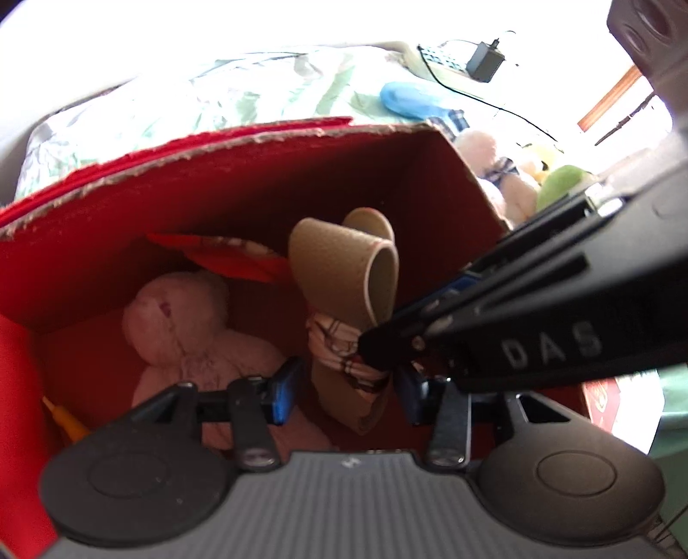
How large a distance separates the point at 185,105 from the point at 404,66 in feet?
1.13

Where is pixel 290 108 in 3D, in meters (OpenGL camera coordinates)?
(-0.071, 0.196, -0.309)

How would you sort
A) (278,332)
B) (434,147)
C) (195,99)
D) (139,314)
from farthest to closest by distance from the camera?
1. (195,99)
2. (278,332)
3. (434,147)
4. (139,314)

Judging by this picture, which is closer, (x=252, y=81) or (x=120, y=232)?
(x=120, y=232)

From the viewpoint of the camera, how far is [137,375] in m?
0.17

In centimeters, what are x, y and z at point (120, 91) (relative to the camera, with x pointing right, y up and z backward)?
(-27.5, 22.7, -24.4)

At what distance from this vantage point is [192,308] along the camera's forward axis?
156 mm

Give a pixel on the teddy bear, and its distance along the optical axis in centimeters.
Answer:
(194, 340), 15.4 centimeters

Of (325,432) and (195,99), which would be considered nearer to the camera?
(325,432)

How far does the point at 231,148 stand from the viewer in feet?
0.38

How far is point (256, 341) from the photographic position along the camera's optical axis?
6.84 inches

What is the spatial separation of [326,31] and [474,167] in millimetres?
306

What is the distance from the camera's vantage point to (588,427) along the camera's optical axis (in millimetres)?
60

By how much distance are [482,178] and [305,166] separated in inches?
9.11

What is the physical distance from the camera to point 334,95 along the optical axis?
1.101 feet

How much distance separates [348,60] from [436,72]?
14.3 cm

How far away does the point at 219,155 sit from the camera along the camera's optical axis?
0.12 m

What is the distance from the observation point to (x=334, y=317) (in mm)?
135
